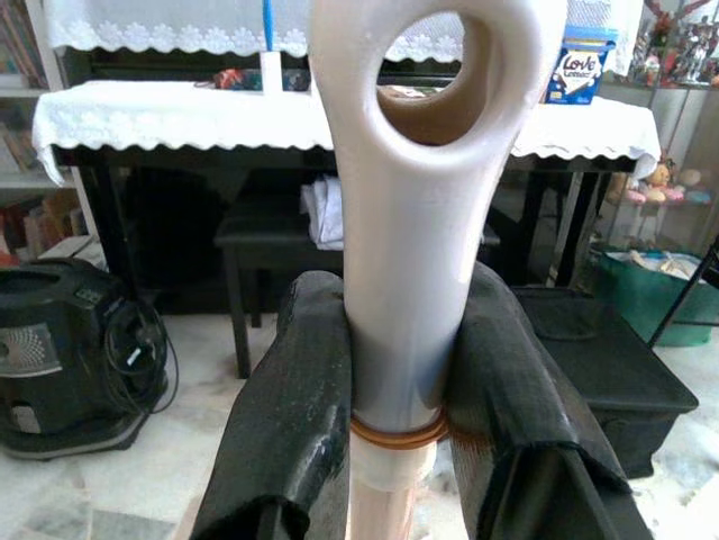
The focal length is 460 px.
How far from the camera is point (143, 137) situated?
3.283 ft

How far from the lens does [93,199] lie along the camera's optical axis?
112.4 centimetres

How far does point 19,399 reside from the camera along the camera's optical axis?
891 millimetres

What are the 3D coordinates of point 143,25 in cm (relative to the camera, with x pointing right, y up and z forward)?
(-54.8, 60.6, 112.8)

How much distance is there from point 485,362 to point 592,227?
136.5cm

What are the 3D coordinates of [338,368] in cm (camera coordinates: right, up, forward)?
(-0.4, -1.5, 6.8)

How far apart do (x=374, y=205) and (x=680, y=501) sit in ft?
3.905

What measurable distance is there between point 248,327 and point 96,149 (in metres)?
0.665

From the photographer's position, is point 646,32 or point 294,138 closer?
point 294,138

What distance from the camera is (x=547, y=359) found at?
76 mm

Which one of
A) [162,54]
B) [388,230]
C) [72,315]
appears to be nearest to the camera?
[388,230]

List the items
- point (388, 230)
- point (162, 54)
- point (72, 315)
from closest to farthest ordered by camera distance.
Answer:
point (388, 230) < point (72, 315) < point (162, 54)

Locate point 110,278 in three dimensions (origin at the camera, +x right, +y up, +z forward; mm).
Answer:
(-552, -21, 992)

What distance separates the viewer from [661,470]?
99.4 centimetres

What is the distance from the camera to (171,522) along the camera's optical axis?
86.5 cm

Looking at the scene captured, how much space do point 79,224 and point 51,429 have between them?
770 mm

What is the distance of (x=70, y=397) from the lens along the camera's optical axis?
35.76 inches

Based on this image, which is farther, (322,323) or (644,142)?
(644,142)

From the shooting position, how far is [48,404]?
0.900 metres

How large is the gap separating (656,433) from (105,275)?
47.59 inches

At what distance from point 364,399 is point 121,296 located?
103.9 centimetres

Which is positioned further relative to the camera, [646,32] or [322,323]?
[646,32]

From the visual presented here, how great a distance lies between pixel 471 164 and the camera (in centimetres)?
6.1
